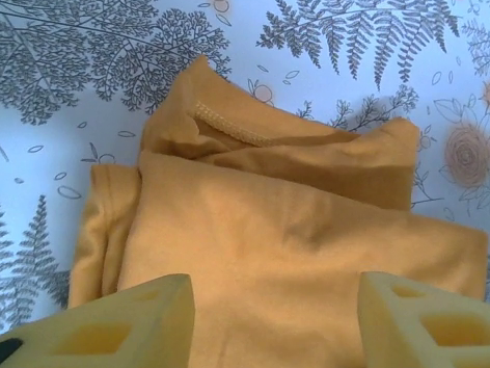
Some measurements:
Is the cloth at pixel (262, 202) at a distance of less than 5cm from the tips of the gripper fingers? No.
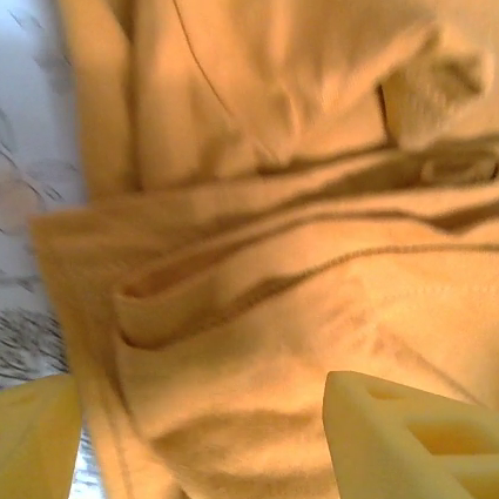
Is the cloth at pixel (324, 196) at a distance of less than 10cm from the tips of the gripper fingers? Yes.
